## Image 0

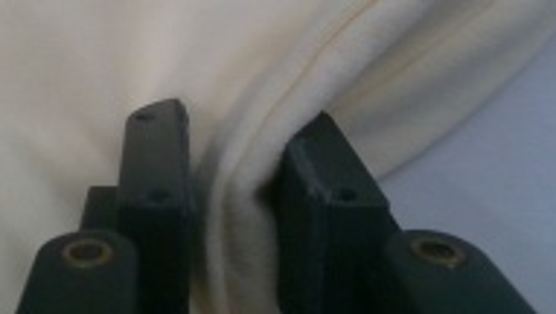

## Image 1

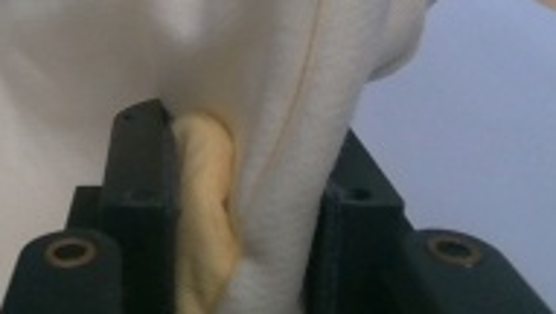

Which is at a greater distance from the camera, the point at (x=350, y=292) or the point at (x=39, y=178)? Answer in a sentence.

Depth comparison of the point at (x=350, y=292) and the point at (x=39, y=178): the farther is the point at (x=39, y=178).

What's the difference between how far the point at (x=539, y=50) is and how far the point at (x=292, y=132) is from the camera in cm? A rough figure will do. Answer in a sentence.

The depth of the point at (x=539, y=50) exceeds that of the point at (x=292, y=132) by 19 centimetres.

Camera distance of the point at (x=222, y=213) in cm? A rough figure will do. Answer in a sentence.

The point at (x=222, y=213) has a depth from the camera of 8 centimetres.

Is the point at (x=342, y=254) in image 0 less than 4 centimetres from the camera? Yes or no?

No.

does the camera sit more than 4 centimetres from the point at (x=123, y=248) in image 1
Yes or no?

Yes.

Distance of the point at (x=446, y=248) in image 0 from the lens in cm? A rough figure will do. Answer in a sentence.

The camera sees the point at (x=446, y=248) in image 0 at a depth of 7 centimetres.

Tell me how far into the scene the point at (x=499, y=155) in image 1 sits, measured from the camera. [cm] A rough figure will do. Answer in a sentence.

Looking through the camera, the point at (x=499, y=155) in image 1 is about 23 centimetres away.

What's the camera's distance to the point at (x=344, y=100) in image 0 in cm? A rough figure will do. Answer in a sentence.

Looking through the camera, the point at (x=344, y=100) in image 0 is about 10 centimetres away.

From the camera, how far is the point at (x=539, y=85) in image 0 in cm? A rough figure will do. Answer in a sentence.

The point at (x=539, y=85) in image 0 sits 13 centimetres from the camera.

